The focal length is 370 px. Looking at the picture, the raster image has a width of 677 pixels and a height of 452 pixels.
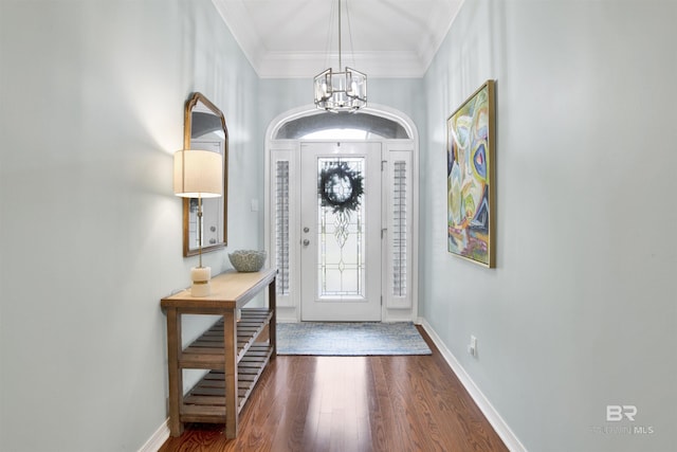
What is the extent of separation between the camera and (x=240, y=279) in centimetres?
249

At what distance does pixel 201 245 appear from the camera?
221 cm

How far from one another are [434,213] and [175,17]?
2.57 metres

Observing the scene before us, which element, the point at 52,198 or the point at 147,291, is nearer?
the point at 52,198

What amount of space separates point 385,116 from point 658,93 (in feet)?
10.5

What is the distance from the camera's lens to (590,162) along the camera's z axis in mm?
1272

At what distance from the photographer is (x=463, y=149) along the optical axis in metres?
2.53

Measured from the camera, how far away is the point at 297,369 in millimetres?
2840

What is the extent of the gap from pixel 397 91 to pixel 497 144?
221 cm

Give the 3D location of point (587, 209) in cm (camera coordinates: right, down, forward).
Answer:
(86, -6, 129)

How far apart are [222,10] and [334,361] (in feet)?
9.39

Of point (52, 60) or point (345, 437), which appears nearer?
point (52, 60)

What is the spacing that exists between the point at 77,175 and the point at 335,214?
2.85 metres

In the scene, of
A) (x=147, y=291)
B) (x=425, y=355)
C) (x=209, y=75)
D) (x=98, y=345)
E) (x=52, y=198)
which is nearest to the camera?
(x=52, y=198)

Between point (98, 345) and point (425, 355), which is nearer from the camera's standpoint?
point (98, 345)

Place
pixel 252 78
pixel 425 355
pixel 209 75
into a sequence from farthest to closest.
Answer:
pixel 252 78, pixel 425 355, pixel 209 75

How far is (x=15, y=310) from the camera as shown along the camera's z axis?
1.10m

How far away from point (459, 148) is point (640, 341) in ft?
5.89

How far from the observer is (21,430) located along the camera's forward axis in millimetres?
1125

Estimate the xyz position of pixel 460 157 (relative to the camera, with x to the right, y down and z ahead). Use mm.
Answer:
(858, -483, 2605)

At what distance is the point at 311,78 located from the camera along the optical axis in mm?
4023

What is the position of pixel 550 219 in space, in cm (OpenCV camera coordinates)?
(87, -3, 153)

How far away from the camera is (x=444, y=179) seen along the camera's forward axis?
314 cm
